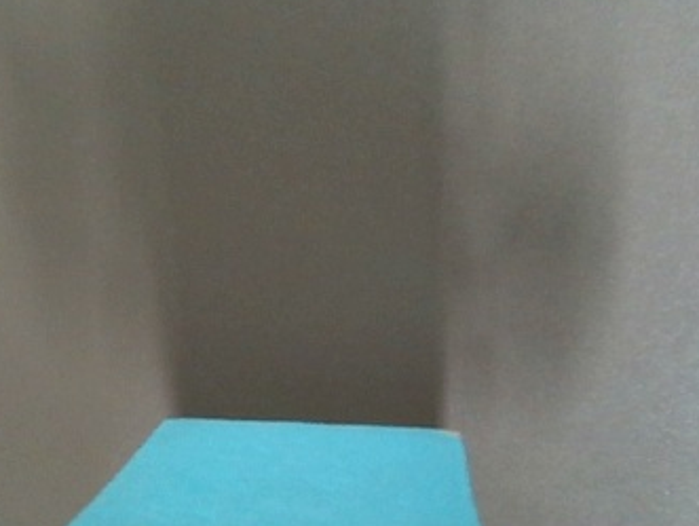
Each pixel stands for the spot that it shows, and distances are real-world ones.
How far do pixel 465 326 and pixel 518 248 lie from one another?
0.072 feet

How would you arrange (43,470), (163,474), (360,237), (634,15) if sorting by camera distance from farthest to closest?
(43,470) → (360,237) → (634,15) → (163,474)

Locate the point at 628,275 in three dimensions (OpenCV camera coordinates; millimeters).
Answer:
(60, 3, 177)

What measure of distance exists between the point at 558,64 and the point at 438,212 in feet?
0.132

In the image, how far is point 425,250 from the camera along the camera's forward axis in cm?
18.8

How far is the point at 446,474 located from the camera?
0.143 metres

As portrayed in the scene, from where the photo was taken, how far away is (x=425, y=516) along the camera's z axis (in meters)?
0.123

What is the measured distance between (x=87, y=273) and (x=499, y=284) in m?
0.106

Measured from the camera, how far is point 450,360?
0.627ft

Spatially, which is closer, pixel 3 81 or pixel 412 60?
pixel 412 60

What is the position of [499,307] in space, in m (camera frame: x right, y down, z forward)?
(0.034, 0.010, 0.186)

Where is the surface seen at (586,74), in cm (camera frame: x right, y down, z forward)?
(4.9, -3.9, 17.3)

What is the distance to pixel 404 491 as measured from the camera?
134 millimetres

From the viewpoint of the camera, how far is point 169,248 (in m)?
0.205

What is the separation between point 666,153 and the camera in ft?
0.561

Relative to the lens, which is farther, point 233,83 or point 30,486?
point 30,486

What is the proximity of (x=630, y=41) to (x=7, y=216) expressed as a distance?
158mm

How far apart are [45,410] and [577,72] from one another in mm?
163

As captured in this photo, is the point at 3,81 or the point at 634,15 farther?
the point at 3,81

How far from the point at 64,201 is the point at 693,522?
0.563ft

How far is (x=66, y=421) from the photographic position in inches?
8.80

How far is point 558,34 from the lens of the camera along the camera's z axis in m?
0.173

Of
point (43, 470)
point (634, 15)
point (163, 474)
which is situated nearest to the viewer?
point (163, 474)
